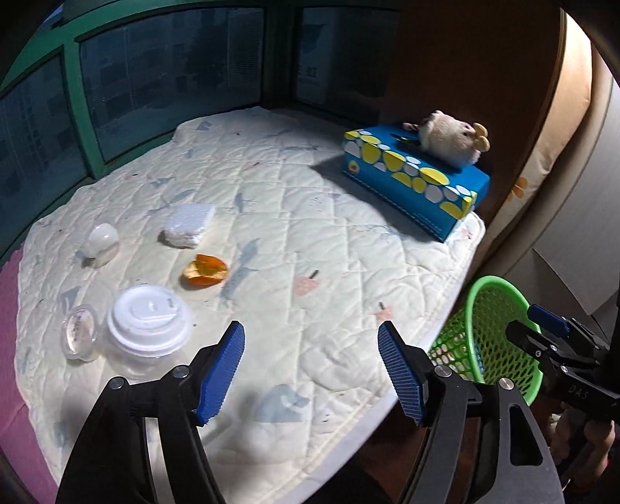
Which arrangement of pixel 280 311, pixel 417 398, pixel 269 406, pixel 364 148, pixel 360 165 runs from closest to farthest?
pixel 417 398 < pixel 269 406 < pixel 280 311 < pixel 364 148 < pixel 360 165

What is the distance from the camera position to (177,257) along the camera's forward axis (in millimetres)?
277

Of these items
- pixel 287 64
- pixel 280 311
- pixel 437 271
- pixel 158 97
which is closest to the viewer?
pixel 280 311

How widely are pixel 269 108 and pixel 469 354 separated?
0.884 meters

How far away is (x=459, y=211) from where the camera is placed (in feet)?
0.856

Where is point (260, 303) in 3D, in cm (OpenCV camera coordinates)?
(-5.2, 4.3, 24.7)

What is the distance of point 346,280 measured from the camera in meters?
0.271

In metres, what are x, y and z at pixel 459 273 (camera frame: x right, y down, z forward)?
(0.214, 0.014, 0.291)

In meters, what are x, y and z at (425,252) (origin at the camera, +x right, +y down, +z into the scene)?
(0.162, -0.015, 0.304)

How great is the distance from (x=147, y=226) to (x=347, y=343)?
13.08 inches

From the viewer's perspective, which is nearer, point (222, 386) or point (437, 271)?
point (222, 386)

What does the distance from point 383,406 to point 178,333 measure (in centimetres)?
20.4

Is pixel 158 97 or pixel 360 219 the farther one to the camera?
pixel 158 97

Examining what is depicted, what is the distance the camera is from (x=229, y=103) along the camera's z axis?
24.19 inches

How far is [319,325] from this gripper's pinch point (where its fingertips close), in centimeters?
11.0

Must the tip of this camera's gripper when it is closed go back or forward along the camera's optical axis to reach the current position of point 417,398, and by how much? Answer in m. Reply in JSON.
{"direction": "back", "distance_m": 0.064}

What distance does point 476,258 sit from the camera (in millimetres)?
797

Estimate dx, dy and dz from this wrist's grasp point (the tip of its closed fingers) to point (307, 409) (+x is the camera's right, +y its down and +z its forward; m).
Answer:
(-0.001, 0.093, 0.052)

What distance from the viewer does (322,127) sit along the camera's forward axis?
1.875 ft

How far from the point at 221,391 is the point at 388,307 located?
21.1 cm

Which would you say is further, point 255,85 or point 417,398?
point 255,85

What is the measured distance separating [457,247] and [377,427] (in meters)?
0.280

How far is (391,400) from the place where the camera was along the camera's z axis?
0.641 feet

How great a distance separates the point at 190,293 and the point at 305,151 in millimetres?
370

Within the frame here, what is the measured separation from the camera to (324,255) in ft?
0.961

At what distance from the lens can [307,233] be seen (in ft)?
1.033

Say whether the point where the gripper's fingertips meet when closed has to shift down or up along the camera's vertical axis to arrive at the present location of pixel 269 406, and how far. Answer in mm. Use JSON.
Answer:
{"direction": "down", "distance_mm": 91}
